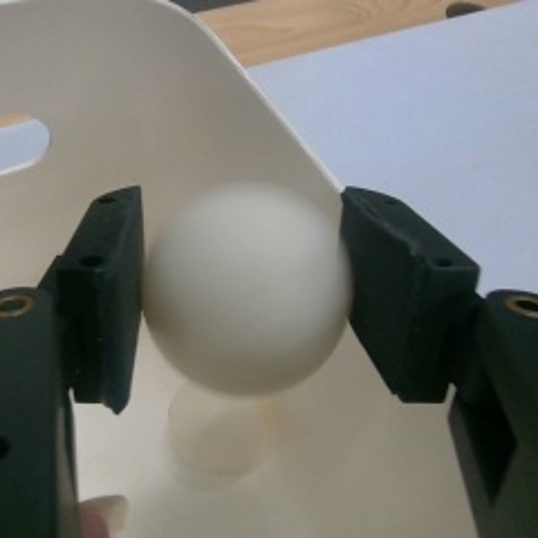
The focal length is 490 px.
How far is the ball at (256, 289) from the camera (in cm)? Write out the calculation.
Real size: about 4.2 cm
Opposite edges: (146, 289), (348, 289)
Size in pixels = 348 - 146 = 202 px
Depth = focal length * real size / size in pixels = 490 * 4.2 / 202 = 10.2 cm
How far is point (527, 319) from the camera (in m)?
0.073
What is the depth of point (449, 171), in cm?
31.8
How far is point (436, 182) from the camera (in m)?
0.312
